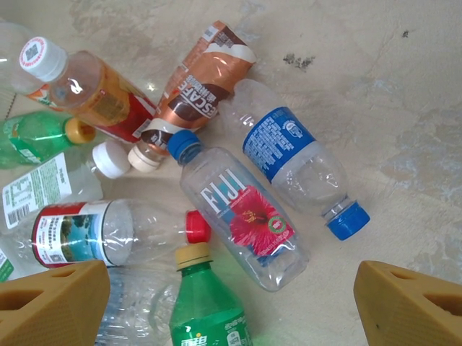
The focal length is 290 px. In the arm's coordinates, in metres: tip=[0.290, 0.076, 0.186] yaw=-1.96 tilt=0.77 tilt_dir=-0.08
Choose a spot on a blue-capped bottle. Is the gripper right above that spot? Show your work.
Blue-capped bottle: pixel (250, 223)
Where the gripper would land: (279, 259)
Gap right in the image ≈ -0.019 m
Gap up in the image ≈ 0.026 m
Image right, in the arm's axes = (cos(yaw), sin(yaw)) = (cos(-1.96), sin(-1.96)) = (-0.379, -0.925)
Image up, in the arm's axes = (-sin(yaw), cos(yaw)) = (0.925, -0.379)
Move = gap right · image right + gap up · image up = -0.019 · (-0.379, -0.925) + 0.026 · (0.925, -0.379) = (0.031, 0.008) m
New position = tip + move = (0.290, 0.076) + (0.031, 0.008) = (0.321, 0.084) m
Distance to move = √(0.031² + 0.008²) = 0.032 m
Lined up (within 0.02 m)? 0.032 ≥ 0.02, so no
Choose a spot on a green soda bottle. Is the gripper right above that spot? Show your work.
Green soda bottle: pixel (32, 137)
Where the gripper would land: (279, 259)
Gap right in the image ≈ -0.264 m
Gap up in the image ≈ 0.123 m
Image right, in the arm's axes = (cos(yaw), sin(yaw)) = (cos(-1.96), sin(-1.96)) = (-0.379, -0.925)
Image up, in the arm's axes = (-sin(yaw), cos(yaw)) = (0.925, -0.379)
Move = gap right · image right + gap up · image up = -0.264 · (-0.379, -0.925) + 0.123 · (0.925, -0.379) = (0.214, 0.198) m
New position = tip + move = (0.290, 0.076) + (0.214, 0.198) = (0.504, 0.274) m
Distance to move = √(0.214² + 0.198²) = 0.292 m
Lined up (within 0.02 m)? 0.292 ≥ 0.02, so no
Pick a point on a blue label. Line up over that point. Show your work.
Blue label: pixel (279, 136)
Where the gripper would land: (279, 259)
Gap right in the image ≈ 0.005 m
Gap up in the image ≈ 0.093 m
Image right, in the arm's axes = (cos(yaw), sin(yaw)) = (cos(-1.96), sin(-1.96)) = (-0.379, -0.925)
Image up, in the arm's axes = (-sin(yaw), cos(yaw)) = (0.925, -0.379)
Move = gap right · image right + gap up · image up = 0.005 · (-0.379, -0.925) + 0.093 · (0.925, -0.379) = (0.084, -0.040) m
New position = tip + move = (0.290, 0.076) + (0.084, -0.040) = (0.374, 0.036) m
Distance to move = √(0.084² + (-0.040)²) = 0.093 m
Lined up before moving (within 0.02 m)? 0.093 ≥ 0.02, so no
